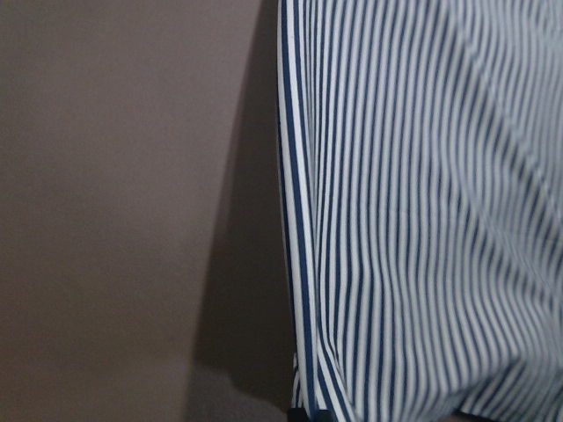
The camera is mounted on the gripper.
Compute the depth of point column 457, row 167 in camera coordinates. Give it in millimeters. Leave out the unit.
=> 293
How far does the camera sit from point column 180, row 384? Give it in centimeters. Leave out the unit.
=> 25.4
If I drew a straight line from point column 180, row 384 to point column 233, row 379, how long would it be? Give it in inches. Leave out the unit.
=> 1.3
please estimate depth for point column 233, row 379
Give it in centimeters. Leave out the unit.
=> 26.3
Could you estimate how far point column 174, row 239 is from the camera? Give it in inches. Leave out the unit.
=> 10.4
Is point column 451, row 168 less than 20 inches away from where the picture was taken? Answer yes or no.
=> Yes
